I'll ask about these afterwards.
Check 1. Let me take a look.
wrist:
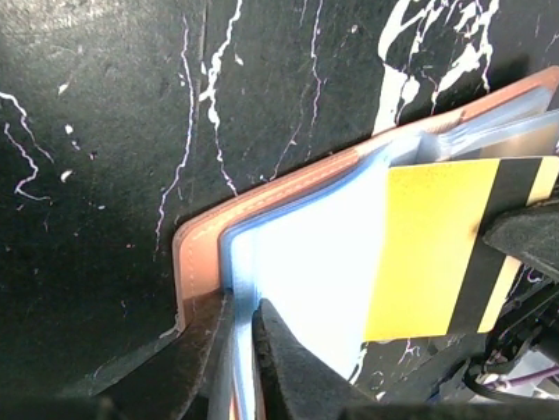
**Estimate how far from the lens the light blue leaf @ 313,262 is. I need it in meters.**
0.152 m

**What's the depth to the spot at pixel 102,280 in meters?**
0.117 m

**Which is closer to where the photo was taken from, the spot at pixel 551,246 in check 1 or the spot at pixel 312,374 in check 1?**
the spot at pixel 312,374 in check 1

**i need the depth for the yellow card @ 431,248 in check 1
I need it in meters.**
0.184 m

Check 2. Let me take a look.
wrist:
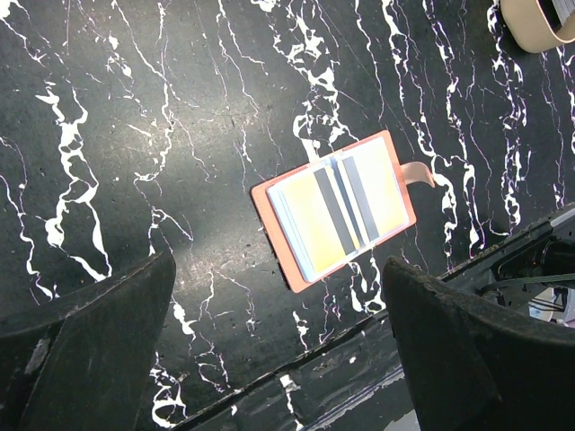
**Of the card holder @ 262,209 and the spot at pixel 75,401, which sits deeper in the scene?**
the card holder @ 262,209

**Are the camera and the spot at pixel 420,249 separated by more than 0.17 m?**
yep

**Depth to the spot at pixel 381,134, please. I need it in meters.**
0.354 m

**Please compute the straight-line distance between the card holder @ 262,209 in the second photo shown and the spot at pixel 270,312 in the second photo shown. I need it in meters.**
0.094 m

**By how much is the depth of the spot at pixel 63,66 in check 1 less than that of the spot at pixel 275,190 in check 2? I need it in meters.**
0.218 m

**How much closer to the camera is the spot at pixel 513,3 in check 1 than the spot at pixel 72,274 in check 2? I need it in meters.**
0.087 m

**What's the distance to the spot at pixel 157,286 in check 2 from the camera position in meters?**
0.129 m

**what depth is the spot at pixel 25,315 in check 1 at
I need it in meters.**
0.108 m

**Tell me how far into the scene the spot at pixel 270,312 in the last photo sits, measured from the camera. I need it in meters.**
0.321 m

